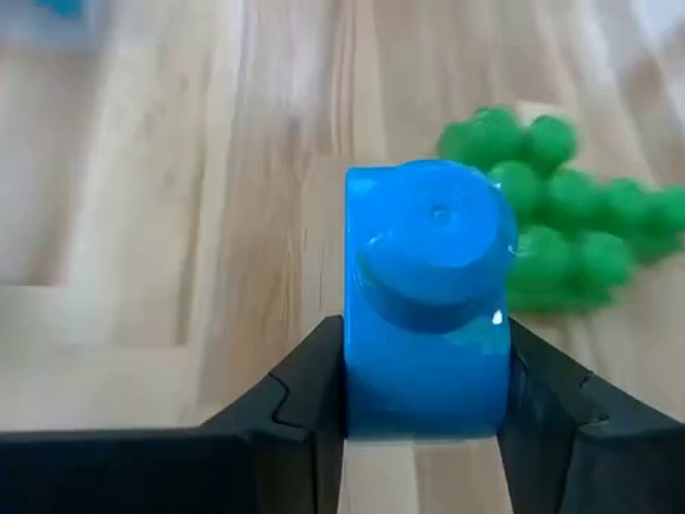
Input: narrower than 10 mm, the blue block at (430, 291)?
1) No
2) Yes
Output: 1)
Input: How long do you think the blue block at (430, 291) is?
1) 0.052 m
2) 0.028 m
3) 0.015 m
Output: 1)
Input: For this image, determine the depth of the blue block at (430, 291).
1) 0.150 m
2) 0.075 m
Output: 2)
